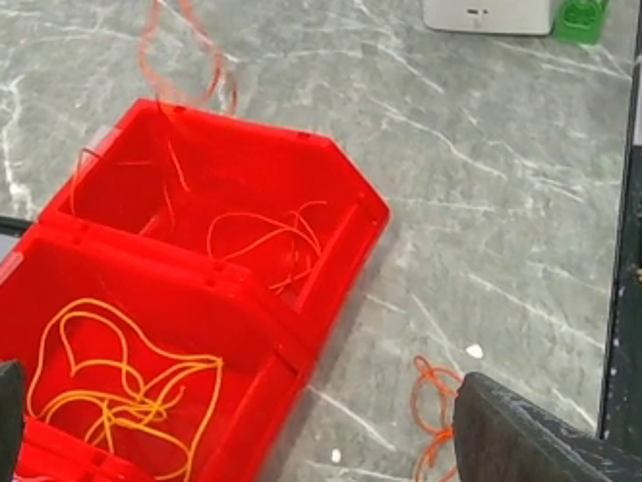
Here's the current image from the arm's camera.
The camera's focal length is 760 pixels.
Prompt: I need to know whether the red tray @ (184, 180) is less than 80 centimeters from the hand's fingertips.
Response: Yes.

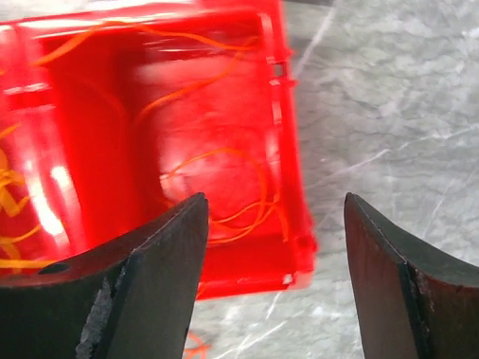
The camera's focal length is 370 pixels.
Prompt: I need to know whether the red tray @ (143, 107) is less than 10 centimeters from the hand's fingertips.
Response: No.

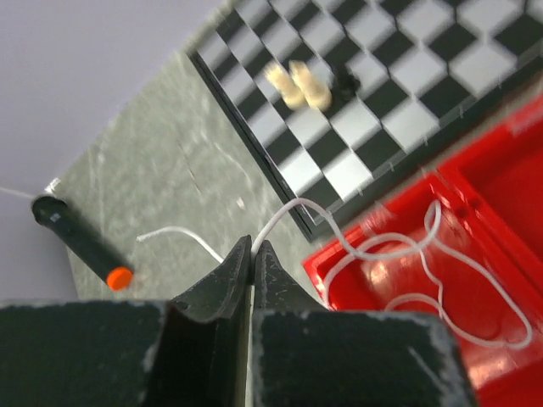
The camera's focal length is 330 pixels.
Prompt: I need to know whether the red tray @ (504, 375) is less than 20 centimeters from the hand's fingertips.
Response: No.

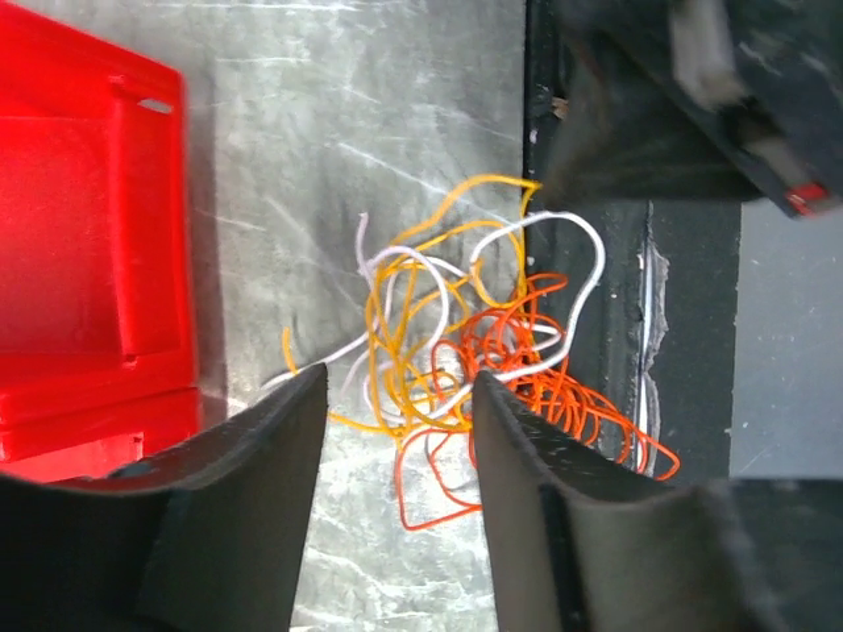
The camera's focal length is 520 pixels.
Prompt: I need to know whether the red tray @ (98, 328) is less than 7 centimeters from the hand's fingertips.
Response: No.

